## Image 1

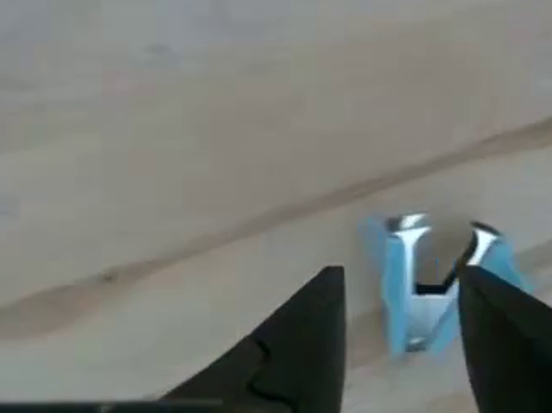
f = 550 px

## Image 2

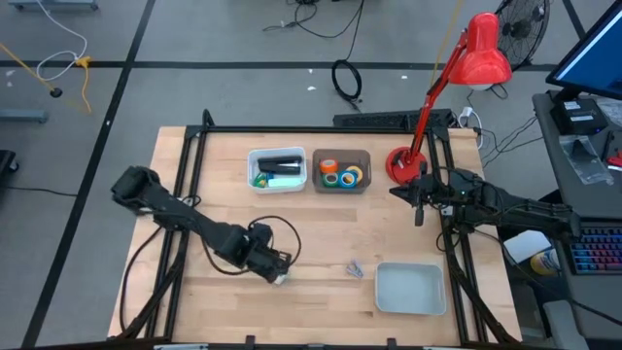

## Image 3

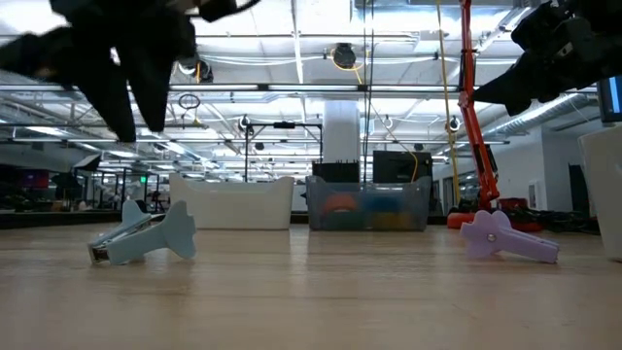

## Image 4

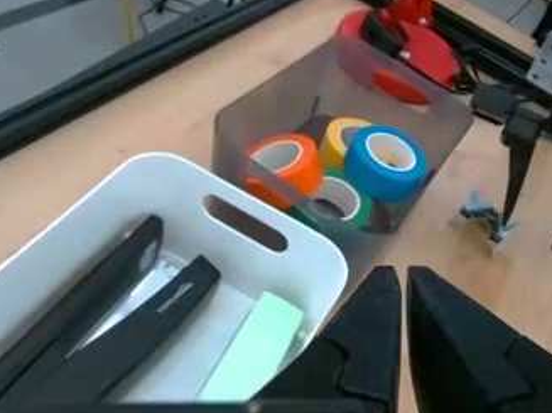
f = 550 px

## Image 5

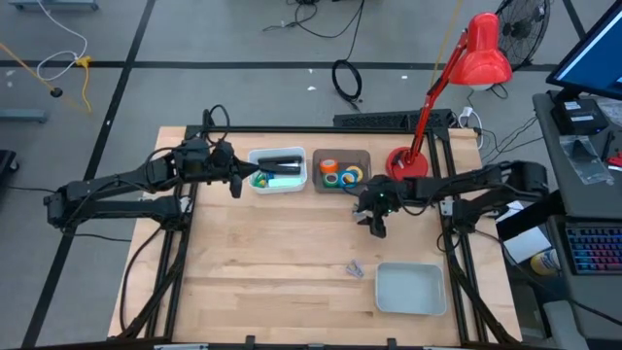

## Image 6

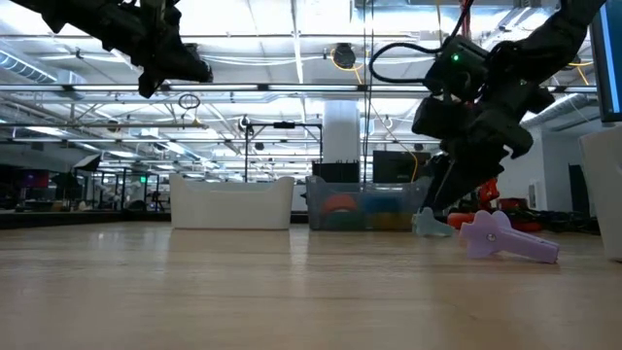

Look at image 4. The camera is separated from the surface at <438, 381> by 8 cm.
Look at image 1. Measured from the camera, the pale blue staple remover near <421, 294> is 19 cm away.
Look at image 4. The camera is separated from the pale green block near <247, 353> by 29 cm.
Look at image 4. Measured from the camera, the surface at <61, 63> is 178 cm away.
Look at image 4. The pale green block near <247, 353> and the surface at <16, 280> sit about 11 cm from each other.
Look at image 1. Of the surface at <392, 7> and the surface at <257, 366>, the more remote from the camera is the surface at <392, 7>.
